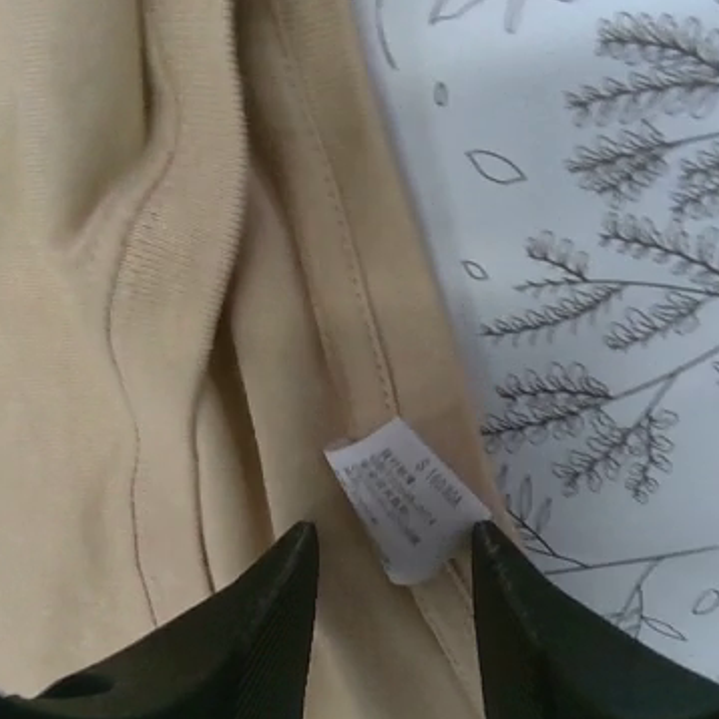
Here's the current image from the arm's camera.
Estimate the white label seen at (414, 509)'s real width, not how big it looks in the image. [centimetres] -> About 2.0 cm, judging by the image.
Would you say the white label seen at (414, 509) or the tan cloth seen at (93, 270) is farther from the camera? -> The white label lies farther out.
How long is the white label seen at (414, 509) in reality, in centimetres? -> Probably 2.9 cm.
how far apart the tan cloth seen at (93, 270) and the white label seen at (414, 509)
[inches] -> Straight line: 2.7 in.
